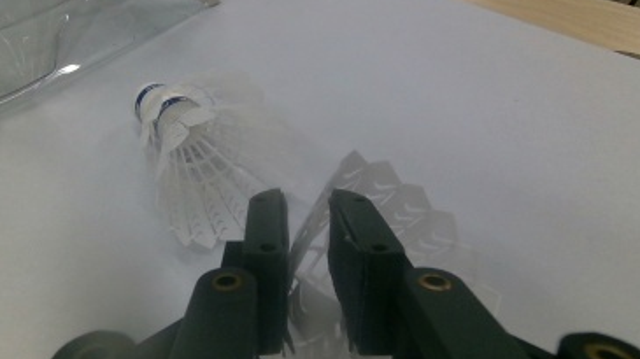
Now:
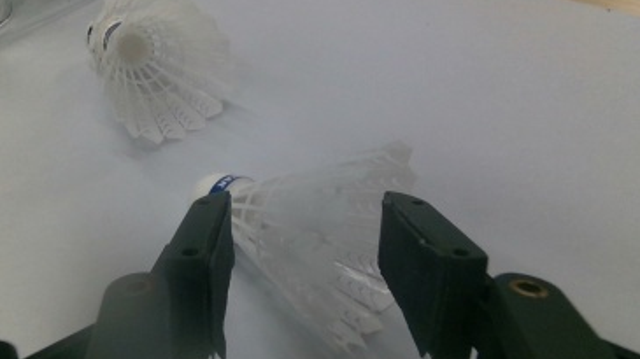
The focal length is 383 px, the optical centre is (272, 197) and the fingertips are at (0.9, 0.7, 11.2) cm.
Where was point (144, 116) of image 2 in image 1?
[196, 211]
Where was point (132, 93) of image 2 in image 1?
[183, 180]
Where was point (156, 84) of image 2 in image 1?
[209, 168]
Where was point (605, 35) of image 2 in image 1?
out of view
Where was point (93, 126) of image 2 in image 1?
[139, 214]
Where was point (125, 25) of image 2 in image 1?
[183, 102]
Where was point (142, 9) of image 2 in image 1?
[204, 87]
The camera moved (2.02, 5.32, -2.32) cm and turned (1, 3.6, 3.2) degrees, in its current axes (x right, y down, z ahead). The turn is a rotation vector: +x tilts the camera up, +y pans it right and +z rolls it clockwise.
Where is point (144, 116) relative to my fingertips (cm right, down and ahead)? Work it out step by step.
Same point in image 1: (196, 211)
Lens distortion: small
Without the rotation = (196, 211) rotated by (-1, -3.6, -3.2) degrees = (172, 223)
Shift in y = 223 - 116 = 107 px
Pixels from centre = 223 - 197 = 26 px
Depth = (focal length * move down - pixels from centre * move ahead) / shift = (383 * 5.32 - 26 * (-2.32)) / 107 = (2037.56 - (-60.32)) / 107 = 2097.88 / 107 = 19.6 cm
Right of the camera = (x - centre x) * depth / focal length = (144 - 272) * 19.6 / 383 = -6.6 cm
Down from the camera = (y - centre y) * depth / focal length = (116 - 197) * 19.6 / 383 = -4.1 cm
Offset = (right, down, depth) - fingertips = (-6.6, -4.1, 19.6) - (0.9, 0.7, 11.2) = (-7.5, -4.8, 8.4) cm
Would the fingertips close on that exact spot? no
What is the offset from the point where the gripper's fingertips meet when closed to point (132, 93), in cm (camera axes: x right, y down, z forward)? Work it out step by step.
Same point in image 1: (183, 180)
Lens distortion: small
Without the rotation = (183, 180) rotated by (-1, -3.6, -3.2) degrees = (157, 192)
Shift in y = 192 - 93 = 99 px
Pixels from centre = 192 - 197 = -5 px
Depth = (focal length * move down - pixels from centre * move ahead) / shift = (383 * 5.32 - (-5) * (-2.32)) / 99 = (2037.56 - 11.6) / 99 = 2025.96 / 99 = 20.5 cm
Right of the camera = (x - centre x) * depth / focal length = (132 - 272) * 20.5 / 383 = -7.5 cm
Down from the camera = (y - centre y) * depth / focal length = (93 - 197) * 20.5 / 383 = -5.6 cm
Offset = (right, down, depth) - fingertips = (-7.5, -5.6, 20.5) - (0.9, 0.7, 11.2) = (-8.4, -6.3, 9.3) cm
Would the fingertips close on that exact spot? no
